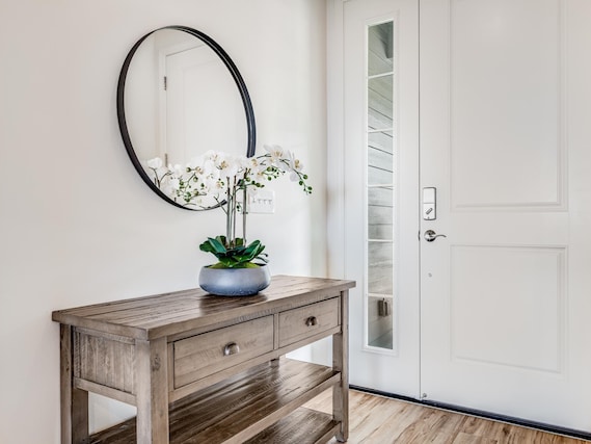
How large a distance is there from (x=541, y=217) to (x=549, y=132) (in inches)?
15.5

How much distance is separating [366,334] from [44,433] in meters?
1.66

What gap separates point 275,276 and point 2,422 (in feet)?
4.04

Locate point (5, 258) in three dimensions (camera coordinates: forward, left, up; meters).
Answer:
(1.27, 0.80, -0.10)

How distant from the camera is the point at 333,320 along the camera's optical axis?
6.26ft

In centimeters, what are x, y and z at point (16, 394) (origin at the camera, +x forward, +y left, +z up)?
(129, 79, -49)

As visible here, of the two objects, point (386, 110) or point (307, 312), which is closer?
point (307, 312)

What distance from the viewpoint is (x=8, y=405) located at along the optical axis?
1.27 m

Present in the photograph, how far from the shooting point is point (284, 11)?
233cm

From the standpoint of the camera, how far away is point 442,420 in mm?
2167

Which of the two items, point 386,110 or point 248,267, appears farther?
point 386,110

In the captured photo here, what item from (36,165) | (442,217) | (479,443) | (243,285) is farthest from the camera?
(442,217)

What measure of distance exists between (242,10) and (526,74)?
135cm

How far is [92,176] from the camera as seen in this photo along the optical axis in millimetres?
1472

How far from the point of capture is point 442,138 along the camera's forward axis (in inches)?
90.4

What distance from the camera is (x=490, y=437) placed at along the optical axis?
1991mm

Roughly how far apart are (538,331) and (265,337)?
4.46 feet

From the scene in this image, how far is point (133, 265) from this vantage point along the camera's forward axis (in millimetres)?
1606

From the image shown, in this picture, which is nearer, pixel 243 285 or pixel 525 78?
pixel 243 285

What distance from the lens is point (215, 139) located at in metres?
1.90

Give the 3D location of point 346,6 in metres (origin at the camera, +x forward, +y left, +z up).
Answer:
(2.59, -0.29, 1.24)

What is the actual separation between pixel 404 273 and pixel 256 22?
1.47 m

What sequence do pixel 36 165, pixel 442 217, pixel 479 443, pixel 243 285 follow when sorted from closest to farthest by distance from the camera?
pixel 36 165, pixel 243 285, pixel 479 443, pixel 442 217
